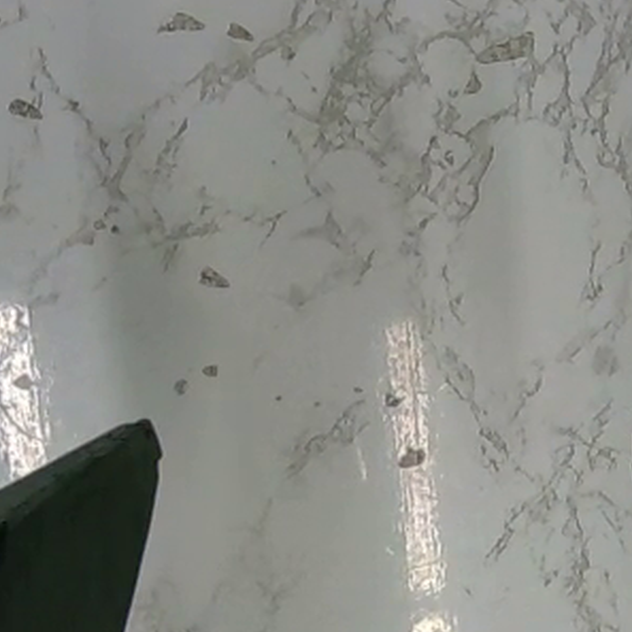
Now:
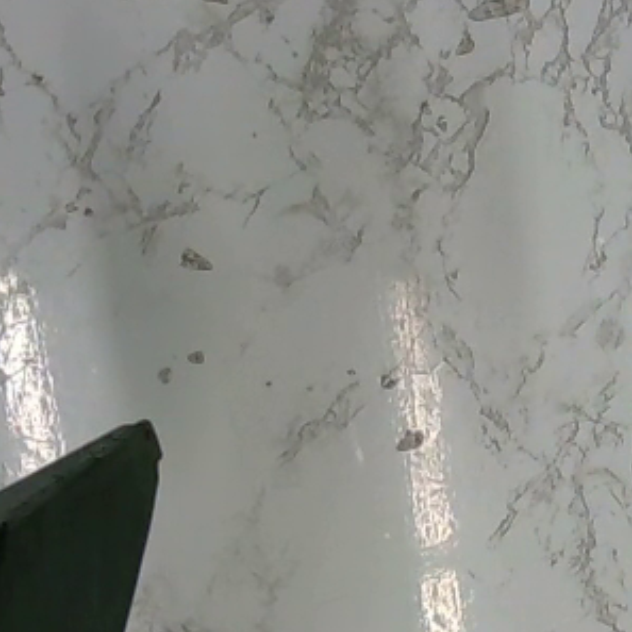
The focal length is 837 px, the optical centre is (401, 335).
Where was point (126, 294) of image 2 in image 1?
[147, 308]
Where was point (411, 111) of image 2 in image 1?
[421, 145]
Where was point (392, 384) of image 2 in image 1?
[396, 402]
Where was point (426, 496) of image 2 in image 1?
[427, 513]
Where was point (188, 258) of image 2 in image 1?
[207, 276]
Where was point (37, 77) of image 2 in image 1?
[73, 103]
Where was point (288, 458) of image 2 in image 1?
[295, 471]
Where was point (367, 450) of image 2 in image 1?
[370, 465]
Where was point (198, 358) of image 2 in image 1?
[213, 371]
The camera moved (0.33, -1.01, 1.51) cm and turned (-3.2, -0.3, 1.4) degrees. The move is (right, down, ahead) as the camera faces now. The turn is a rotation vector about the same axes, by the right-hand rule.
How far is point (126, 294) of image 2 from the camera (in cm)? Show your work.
Same point in image 1: (147, 308)
Lens distortion: small
Without the rotation = (147, 308) rotated by (3.2, 0.3, -1.4) degrees = (150, 267)
Parallax in y = 267 − 294 = -27 px
Pixels from centre = 267 − 335 = -68 px
Depth = (focal length × move down − pixels from centre × move ahead) ÷ parallax = (837 × (-1.01) − (-68) × 1.51) ÷ (-27) = (-845.37 − (-102.68)) ÷ (-27) = -742.69 ÷ (-27) = 27.5 cm
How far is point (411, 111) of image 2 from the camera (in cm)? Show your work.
Same point in image 1: (421, 145)
Lens distortion: small
Without the rotation = (421, 145) rotated by (3.2, 0.3, -1.4) degrees = (420, 95)
Parallax in y = 95 − 111 = -16 px
Pixels from centre = 95 − 335 = -240 px
Depth = (focal length × move down − pixels from centre × move ahead) ÷ parallax = (837 × (-1.01) − (-240) × 1.51) ÷ (-16) = (-845.37 − (-362.4)) ÷ (-16) = -482.97 ÷ (-16) = 30.2 cm
